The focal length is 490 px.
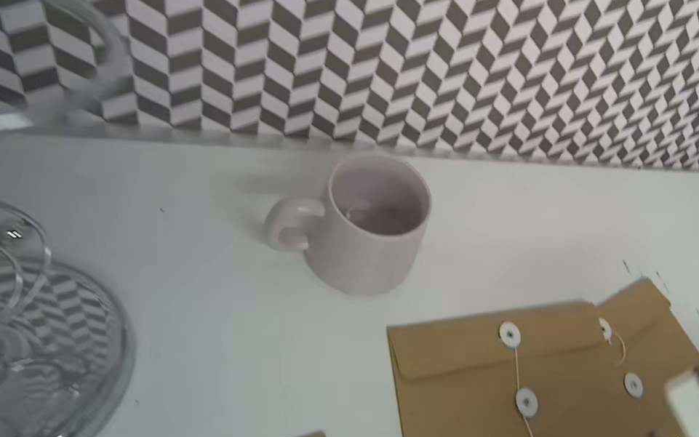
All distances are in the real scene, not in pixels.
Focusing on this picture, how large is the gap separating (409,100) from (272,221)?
209 millimetres

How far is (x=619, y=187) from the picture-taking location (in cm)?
67.2

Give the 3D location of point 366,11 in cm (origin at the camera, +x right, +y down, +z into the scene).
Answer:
(2.0, -18.5, 47.5)

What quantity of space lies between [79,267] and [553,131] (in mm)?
521

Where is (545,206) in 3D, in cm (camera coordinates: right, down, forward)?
(26.3, -1.1, 61.6)

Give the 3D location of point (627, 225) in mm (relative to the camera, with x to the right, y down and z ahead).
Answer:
(397, 14, 629)

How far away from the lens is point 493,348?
48.4cm

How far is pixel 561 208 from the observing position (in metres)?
0.619

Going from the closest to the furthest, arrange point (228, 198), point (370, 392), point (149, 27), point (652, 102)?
1. point (370, 392)
2. point (149, 27)
3. point (228, 198)
4. point (652, 102)

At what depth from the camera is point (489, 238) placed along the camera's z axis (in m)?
0.568

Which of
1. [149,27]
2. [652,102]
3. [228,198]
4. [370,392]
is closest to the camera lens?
[370,392]

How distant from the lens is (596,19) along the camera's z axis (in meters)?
0.482

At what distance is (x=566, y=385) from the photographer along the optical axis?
475mm

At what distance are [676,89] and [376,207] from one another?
451 millimetres

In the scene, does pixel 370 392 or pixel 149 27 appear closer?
pixel 370 392

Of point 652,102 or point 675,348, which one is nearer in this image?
point 675,348

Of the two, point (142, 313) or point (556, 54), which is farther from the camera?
point (556, 54)

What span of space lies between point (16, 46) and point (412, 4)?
1.070 ft

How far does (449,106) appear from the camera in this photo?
578 millimetres

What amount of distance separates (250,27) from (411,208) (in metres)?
0.216

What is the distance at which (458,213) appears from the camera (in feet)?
1.912

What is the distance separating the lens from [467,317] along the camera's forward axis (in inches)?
19.70

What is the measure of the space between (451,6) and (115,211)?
350 mm
